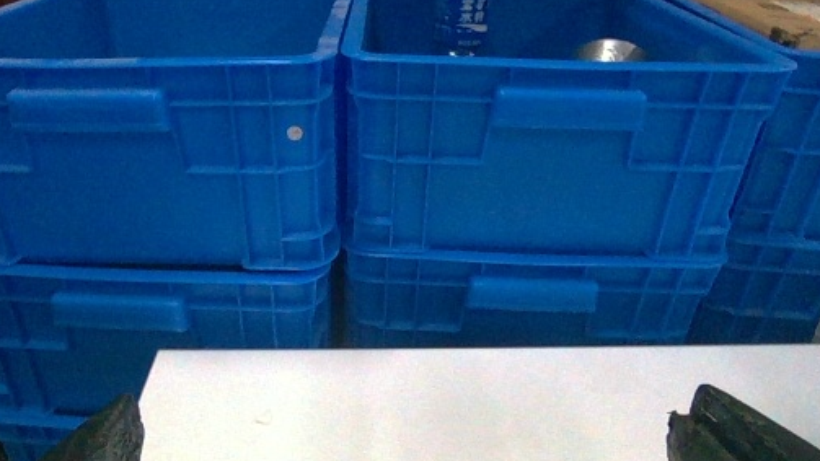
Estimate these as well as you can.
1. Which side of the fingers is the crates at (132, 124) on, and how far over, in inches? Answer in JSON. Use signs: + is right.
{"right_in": -5.9}
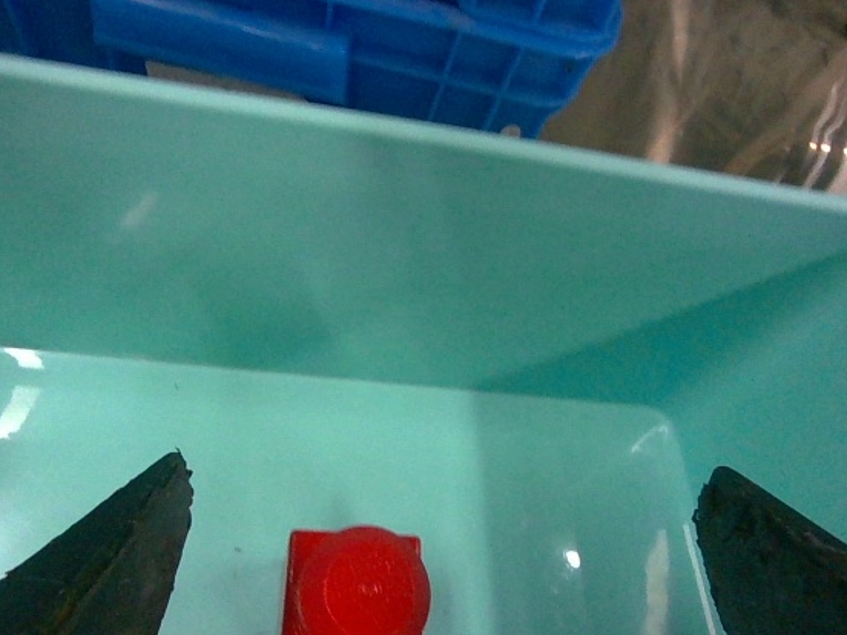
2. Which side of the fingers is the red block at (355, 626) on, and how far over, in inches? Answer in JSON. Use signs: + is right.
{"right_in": -0.6}
